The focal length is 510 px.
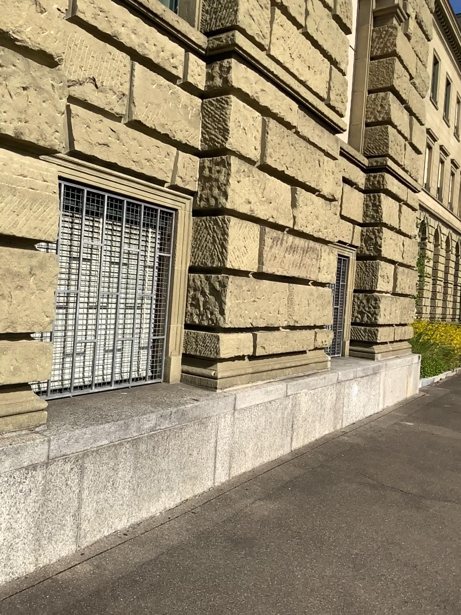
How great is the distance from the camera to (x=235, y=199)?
4.58 m

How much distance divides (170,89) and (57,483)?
307 cm

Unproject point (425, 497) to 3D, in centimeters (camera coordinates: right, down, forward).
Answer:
(164, 165, 429)

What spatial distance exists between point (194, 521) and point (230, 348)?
155 cm

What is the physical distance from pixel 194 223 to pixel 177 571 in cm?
270

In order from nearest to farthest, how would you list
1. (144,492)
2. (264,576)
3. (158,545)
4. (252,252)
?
(264,576), (158,545), (144,492), (252,252)

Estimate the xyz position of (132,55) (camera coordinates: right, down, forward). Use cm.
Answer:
(-72, -181, 377)

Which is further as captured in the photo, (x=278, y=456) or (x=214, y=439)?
(x=278, y=456)

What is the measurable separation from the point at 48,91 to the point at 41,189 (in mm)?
555

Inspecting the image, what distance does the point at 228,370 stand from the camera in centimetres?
457

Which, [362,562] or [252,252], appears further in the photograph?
[252,252]

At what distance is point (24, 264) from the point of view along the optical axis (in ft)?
8.91

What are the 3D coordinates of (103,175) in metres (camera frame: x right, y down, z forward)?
(-0.91, -0.90, 3.69)

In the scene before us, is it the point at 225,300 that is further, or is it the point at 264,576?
the point at 225,300

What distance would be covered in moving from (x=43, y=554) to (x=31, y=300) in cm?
140

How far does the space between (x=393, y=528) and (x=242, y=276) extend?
234 cm

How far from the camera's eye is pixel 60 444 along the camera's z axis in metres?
2.86

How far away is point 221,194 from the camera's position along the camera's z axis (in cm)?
453

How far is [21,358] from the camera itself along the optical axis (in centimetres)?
275

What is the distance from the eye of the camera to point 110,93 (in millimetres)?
3627

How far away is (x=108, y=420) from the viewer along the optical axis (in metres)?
3.21

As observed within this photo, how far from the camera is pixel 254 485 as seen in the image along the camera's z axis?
4199mm

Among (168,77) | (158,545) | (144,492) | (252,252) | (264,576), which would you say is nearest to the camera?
(264,576)
